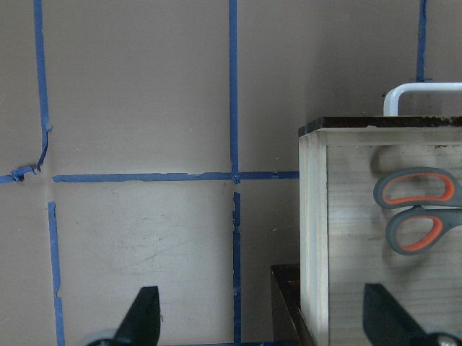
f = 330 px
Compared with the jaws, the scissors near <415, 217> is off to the right.
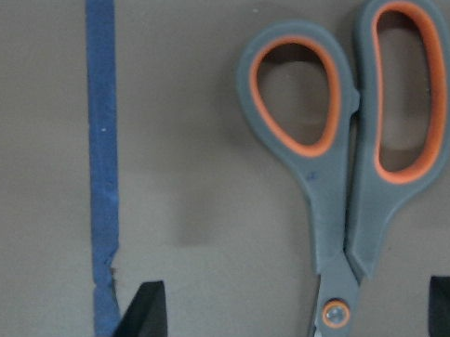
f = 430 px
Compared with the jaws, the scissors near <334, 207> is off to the right.
